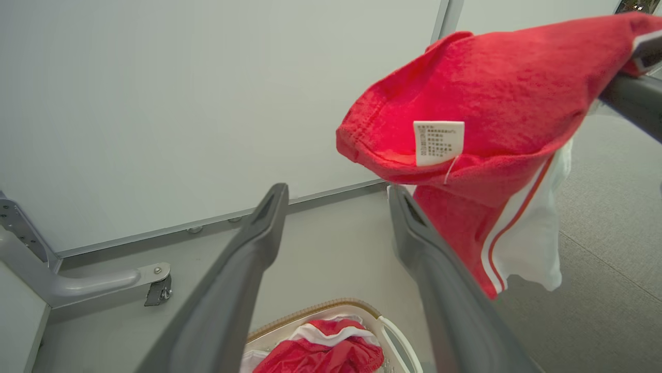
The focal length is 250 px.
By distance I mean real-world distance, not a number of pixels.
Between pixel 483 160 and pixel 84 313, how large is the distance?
2.555 ft

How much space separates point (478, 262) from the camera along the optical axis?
198 mm

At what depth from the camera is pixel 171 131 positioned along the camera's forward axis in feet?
1.65

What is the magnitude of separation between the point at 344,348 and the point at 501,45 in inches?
16.86

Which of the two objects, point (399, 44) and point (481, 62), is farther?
point (399, 44)

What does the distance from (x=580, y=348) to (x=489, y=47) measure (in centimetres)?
47.5

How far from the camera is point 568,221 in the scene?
38.8 cm

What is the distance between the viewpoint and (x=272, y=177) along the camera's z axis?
683 mm

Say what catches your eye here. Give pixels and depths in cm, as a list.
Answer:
- hanging clothing (491, 94): 14.2 cm

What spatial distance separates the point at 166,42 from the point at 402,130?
469 millimetres

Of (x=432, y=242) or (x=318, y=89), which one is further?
(x=318, y=89)

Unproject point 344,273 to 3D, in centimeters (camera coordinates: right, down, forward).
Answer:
(2.8, 25.5, 65.5)

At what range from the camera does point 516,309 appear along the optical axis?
425 millimetres

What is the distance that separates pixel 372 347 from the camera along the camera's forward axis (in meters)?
0.41

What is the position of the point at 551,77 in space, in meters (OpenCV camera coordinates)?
(0.109, -0.050, 0.123)

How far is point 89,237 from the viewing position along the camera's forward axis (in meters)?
0.53

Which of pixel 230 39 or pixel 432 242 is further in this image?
pixel 230 39

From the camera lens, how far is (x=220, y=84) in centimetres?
50.2
